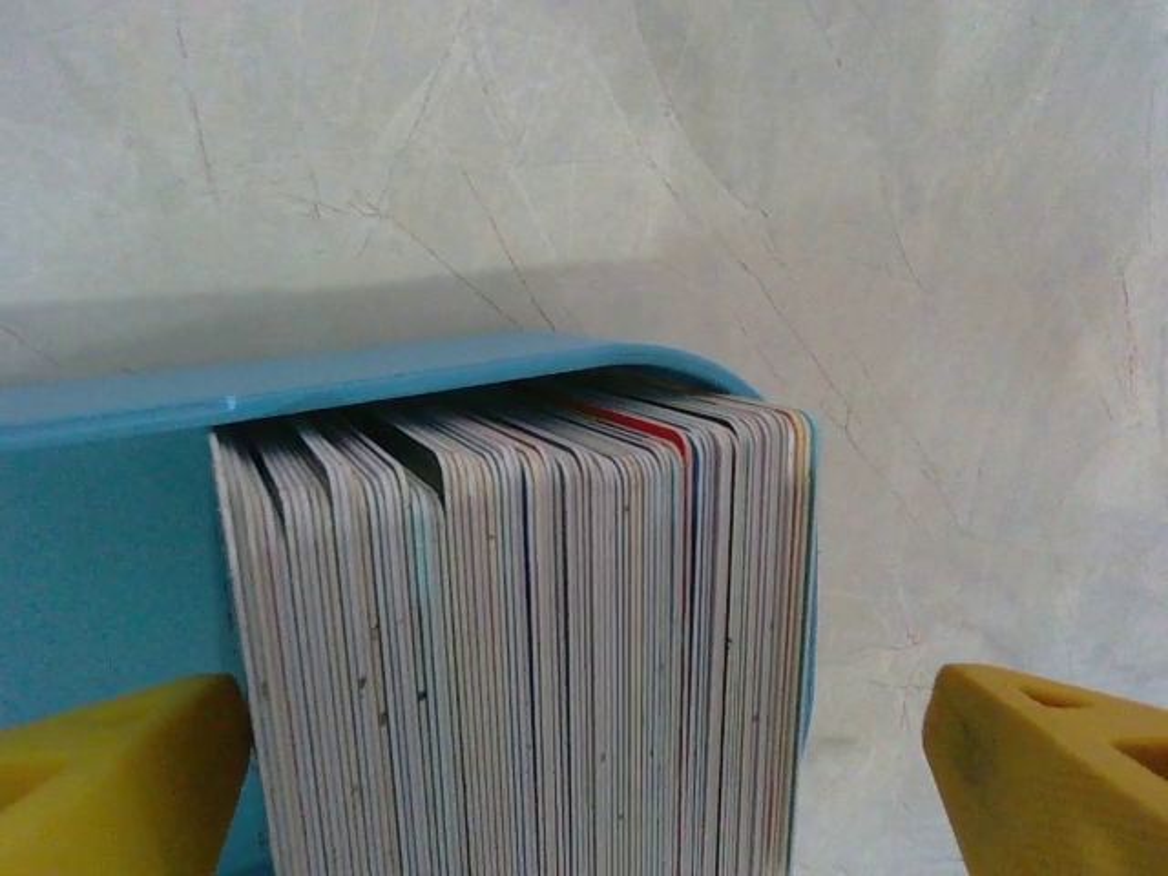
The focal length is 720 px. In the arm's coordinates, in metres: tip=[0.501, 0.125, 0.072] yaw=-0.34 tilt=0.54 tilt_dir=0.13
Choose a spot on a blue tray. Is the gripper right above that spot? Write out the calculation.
Blue tray: pixel (115, 588)
Going straight down, the gripper lands at: (587, 711)
Offset right in the image ≈ -0.055 m
Offset up in the image ≈ 0.008 m
Image right, in the arm's axes = (cos(yaw), sin(yaw)) = (cos(-0.34), sin(-0.34)) = (0.943, -0.333)
Image up, in the arm's axes = (-sin(yaw), cos(yaw)) = (0.333, 0.943)
Move = offset right * image right + offset up * image up = -0.055 * (0.943, -0.333) + 0.008 * (0.333, 0.943) = (-0.049, 0.026) m
New position = tip + move = (0.501, 0.125) + (-0.049, 0.026) = (0.452, 0.151) m
Distance to move = sqrt((-0.049)^2 + 0.026^2) = 0.055 m
Lined up (within 0.02 m)? 0.055 >= 0.02, so no
